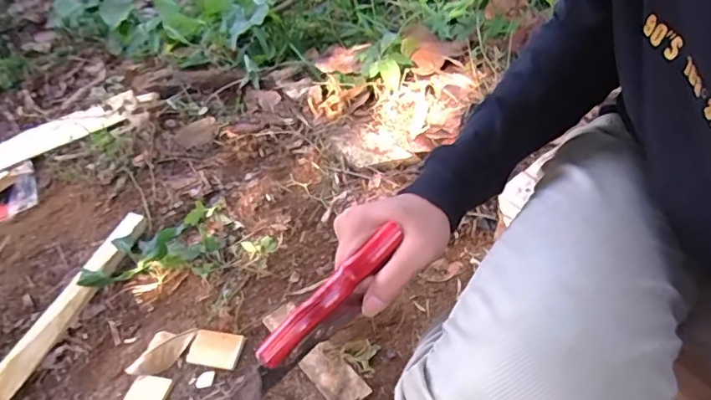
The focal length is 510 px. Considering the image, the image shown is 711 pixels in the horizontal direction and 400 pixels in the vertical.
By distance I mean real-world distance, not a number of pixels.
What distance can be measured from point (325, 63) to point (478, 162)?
0.843 metres

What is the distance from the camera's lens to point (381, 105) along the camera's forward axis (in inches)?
41.89

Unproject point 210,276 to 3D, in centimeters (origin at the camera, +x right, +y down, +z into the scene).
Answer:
(-23.4, 12.3, 82.4)

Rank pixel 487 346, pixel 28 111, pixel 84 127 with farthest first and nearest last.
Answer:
1. pixel 28 111
2. pixel 84 127
3. pixel 487 346

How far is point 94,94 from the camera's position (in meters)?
1.424

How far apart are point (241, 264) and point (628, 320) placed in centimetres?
66.6

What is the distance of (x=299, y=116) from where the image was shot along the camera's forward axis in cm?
113.1

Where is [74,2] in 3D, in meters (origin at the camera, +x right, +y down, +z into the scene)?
(-0.973, -0.681, 1.767)

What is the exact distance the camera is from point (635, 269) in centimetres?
30.4

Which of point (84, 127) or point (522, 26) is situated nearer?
point (522, 26)

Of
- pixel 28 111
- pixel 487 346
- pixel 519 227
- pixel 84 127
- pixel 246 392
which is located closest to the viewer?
pixel 487 346

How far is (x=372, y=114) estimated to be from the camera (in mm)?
1059

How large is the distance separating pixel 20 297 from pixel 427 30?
3.170 ft

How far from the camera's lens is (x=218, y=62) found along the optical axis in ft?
4.112

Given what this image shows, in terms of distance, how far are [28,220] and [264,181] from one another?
0.543m

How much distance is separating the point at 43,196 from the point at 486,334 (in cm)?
122.7

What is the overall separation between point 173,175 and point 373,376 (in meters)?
0.649

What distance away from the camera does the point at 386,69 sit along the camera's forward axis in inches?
42.55

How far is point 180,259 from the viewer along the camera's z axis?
839 mm

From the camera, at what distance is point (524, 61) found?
0.449 meters

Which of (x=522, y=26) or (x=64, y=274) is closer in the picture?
(x=64, y=274)

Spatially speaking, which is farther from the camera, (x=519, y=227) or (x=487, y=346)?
(x=519, y=227)

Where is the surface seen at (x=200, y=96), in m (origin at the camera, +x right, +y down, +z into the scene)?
(-0.364, -0.242, 1.199)
